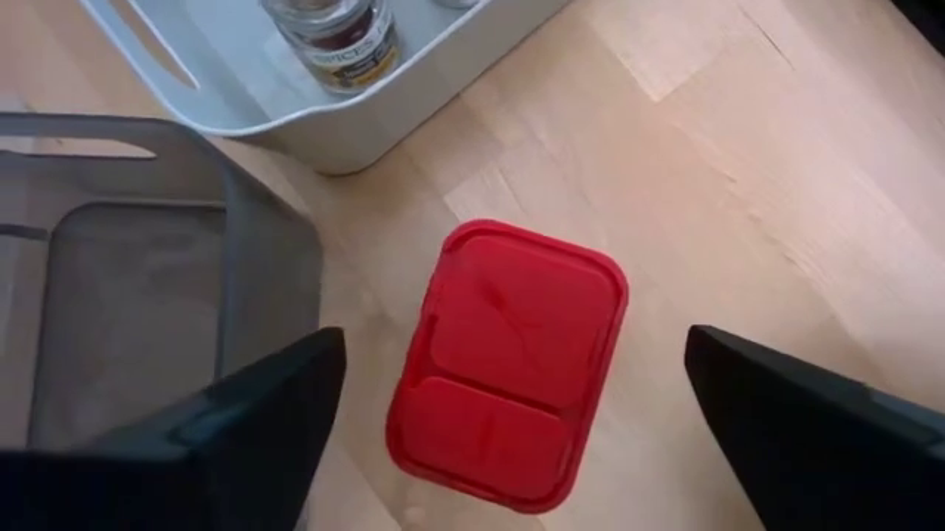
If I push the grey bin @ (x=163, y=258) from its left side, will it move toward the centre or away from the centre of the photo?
toward the centre
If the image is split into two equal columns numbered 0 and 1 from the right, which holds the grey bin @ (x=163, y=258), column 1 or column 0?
column 1
